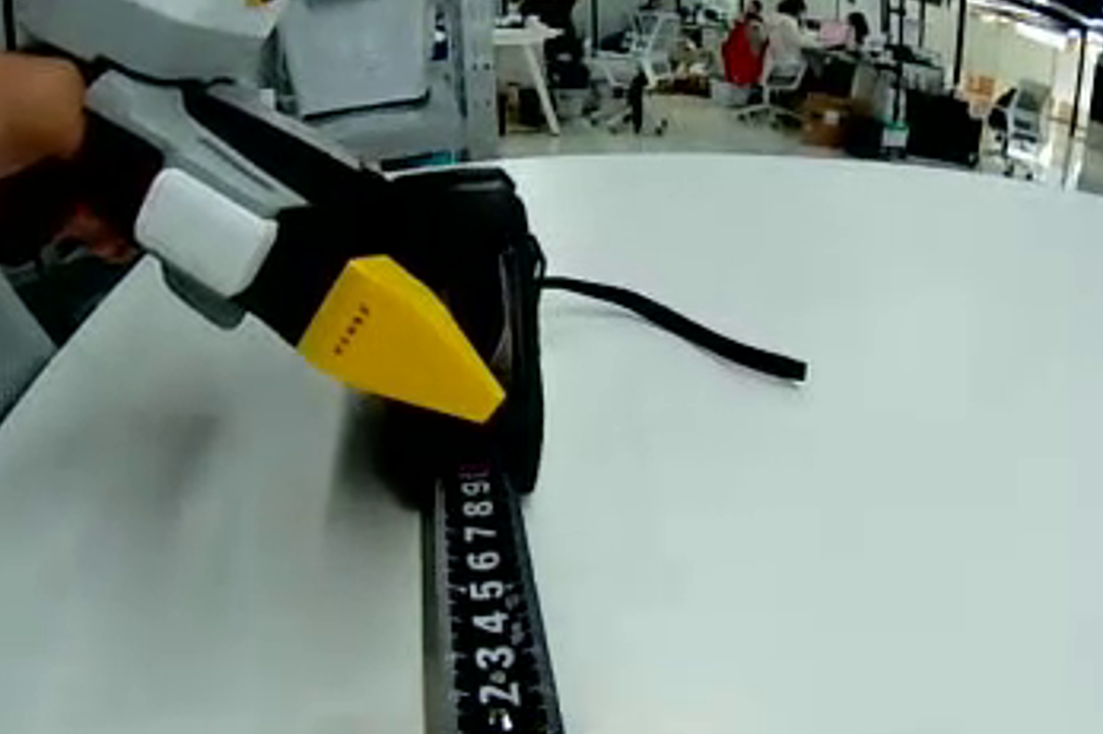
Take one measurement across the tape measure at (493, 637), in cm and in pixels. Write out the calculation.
True span: about 2.4 cm
Edges: (430, 650), (543, 628)
Apparent span = sqrt((543 - 430)^2 + (650 - 628)^2) = 115 px
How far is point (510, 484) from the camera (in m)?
0.184
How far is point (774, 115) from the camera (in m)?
4.444
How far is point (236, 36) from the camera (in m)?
0.164
